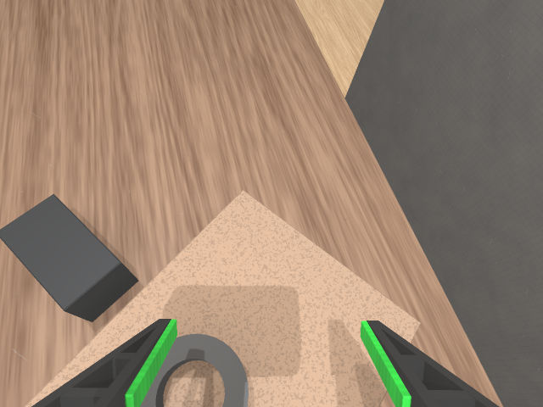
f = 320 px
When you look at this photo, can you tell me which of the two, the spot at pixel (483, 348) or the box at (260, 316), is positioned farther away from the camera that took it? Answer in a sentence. Given the spot at pixel (483, 348) and the box at (260, 316), the farther one from the lens is the spot at pixel (483, 348).
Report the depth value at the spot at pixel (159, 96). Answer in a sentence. The spot at pixel (159, 96) has a depth from the camera of 36.2 cm.
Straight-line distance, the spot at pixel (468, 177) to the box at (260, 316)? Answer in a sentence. The estimated distance from the box at (260, 316) to the spot at pixel (468, 177) is 57.7 cm.
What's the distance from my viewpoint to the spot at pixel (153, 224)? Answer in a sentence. The spot at pixel (153, 224) is at a depth of 28.9 cm.
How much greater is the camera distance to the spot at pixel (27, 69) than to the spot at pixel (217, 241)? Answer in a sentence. From the viewpoint, the spot at pixel (27, 69) is farther than the spot at pixel (217, 241) by approximately 14.8 cm.
